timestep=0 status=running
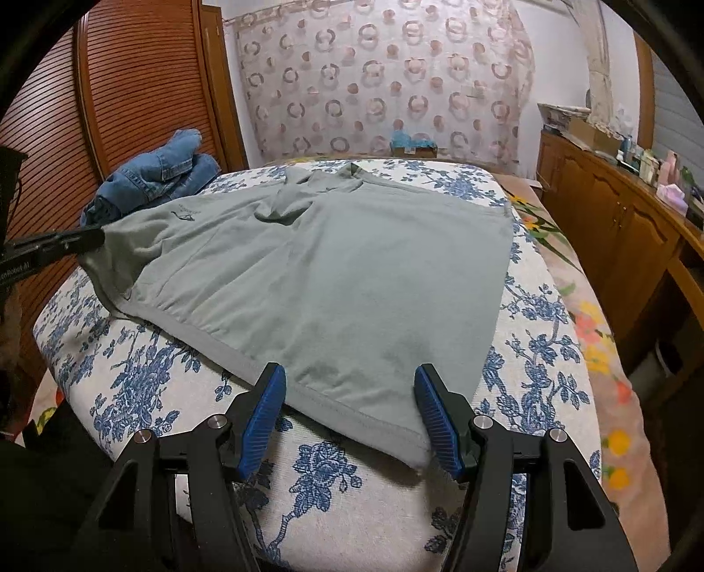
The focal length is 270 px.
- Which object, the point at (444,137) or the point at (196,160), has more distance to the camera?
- the point at (444,137)
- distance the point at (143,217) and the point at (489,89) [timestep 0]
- 212.8 centimeters
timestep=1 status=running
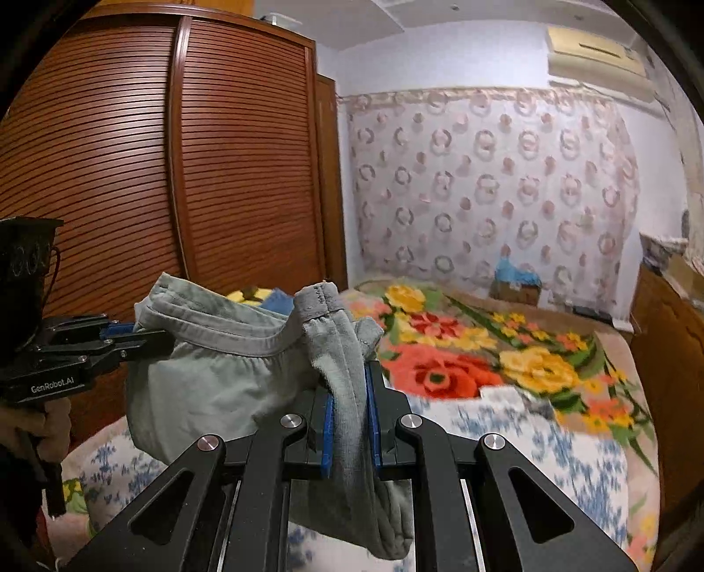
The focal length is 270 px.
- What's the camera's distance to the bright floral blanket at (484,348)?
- 90.6 centimeters
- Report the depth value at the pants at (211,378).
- 15.8 centimeters
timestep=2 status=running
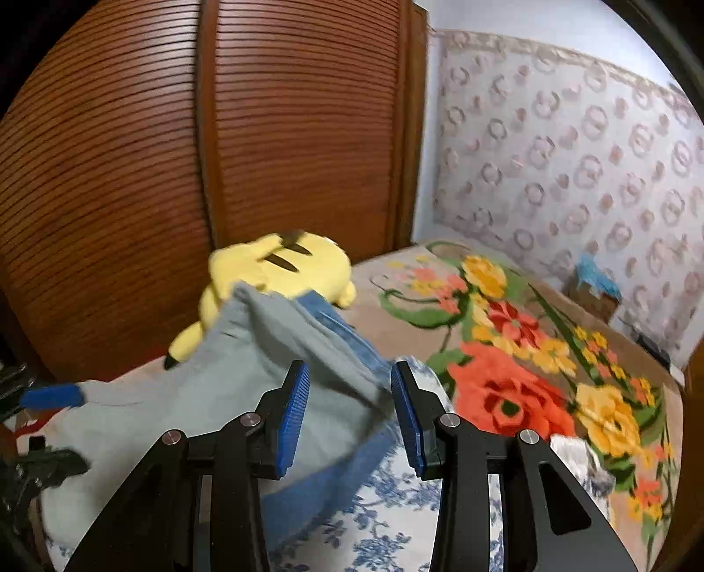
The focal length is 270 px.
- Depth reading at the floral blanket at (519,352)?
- 65.6 centimeters
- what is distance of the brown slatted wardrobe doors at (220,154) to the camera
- 58.2 centimeters
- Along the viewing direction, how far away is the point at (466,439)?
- 7.0 centimeters
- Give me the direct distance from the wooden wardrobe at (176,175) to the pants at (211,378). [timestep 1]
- 80.6 centimeters
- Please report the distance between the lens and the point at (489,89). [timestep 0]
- 131.4 centimeters
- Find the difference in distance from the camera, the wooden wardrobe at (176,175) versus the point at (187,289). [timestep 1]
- 49.3 centimeters
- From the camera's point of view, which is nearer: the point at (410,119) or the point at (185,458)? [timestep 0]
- the point at (185,458)
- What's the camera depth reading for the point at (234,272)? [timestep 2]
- 54.0 centimeters
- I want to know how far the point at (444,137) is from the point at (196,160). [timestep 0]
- 183.0 centimeters
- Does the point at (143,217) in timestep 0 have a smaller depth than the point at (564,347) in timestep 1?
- yes
